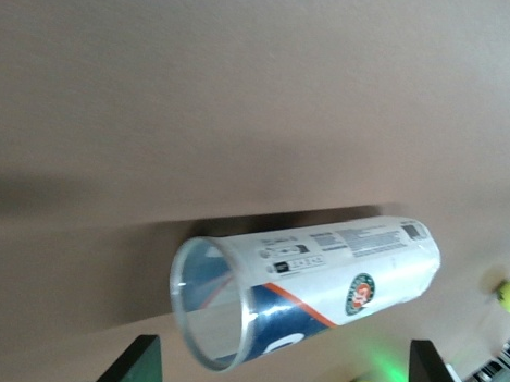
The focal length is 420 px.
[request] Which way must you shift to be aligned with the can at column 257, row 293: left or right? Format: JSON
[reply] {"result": "left"}
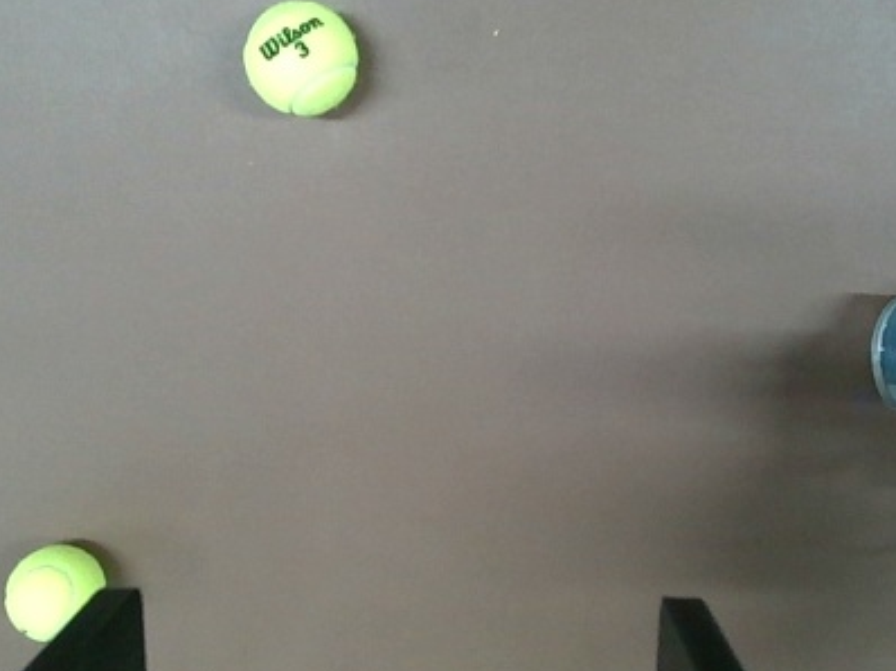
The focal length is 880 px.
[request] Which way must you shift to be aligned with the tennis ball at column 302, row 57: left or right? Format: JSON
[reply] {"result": "left"}
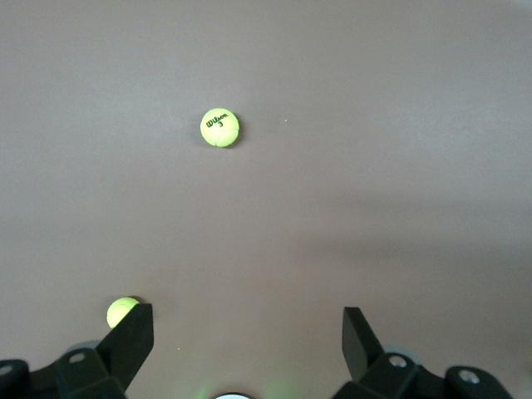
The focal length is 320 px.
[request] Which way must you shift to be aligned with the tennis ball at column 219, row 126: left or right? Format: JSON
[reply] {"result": "left"}
